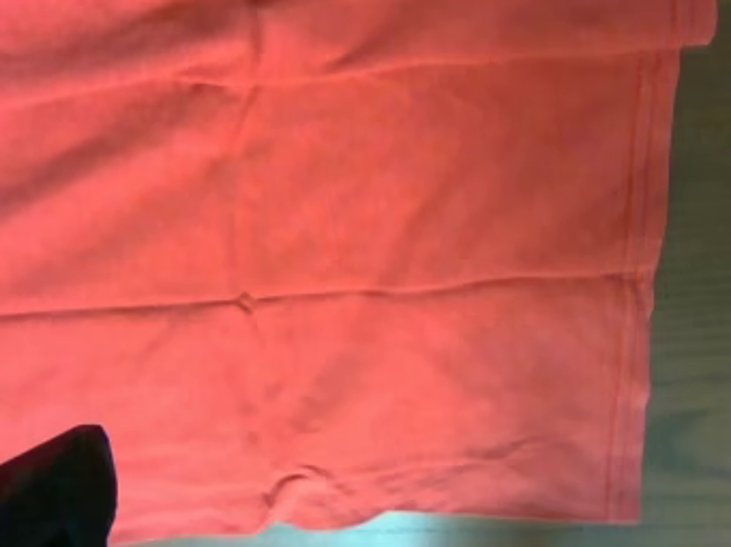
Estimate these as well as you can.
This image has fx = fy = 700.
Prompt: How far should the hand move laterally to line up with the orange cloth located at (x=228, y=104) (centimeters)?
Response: Left: 8.1 centimeters

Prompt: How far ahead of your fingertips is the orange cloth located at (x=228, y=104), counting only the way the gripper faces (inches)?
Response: Approximately 6.6 inches

